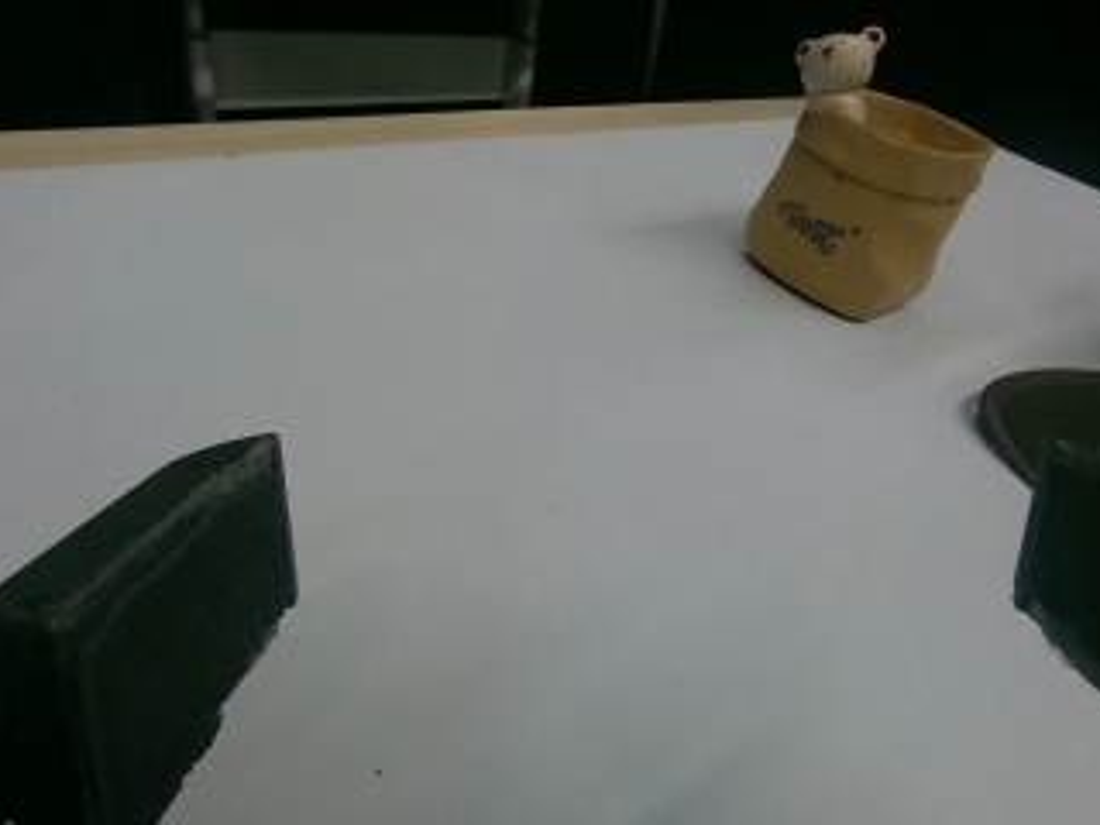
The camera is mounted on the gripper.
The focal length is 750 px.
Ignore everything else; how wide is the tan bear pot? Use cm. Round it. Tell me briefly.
Close to 7 centimeters.
